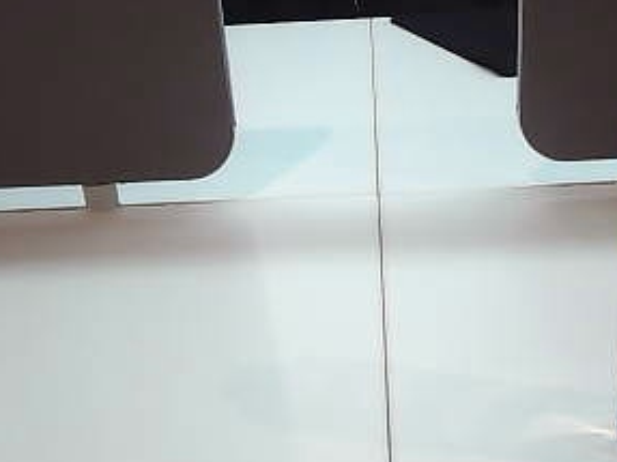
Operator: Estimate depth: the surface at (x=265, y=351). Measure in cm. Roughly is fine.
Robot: 51 cm
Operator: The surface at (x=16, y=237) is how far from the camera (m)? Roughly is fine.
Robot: 0.68 m
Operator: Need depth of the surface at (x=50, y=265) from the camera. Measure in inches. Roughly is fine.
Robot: 25 in
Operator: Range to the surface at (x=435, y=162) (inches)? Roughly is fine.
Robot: 31 in
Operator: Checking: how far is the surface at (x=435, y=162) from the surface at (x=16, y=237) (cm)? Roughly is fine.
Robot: 32 cm
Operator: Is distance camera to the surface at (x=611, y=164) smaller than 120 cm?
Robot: yes
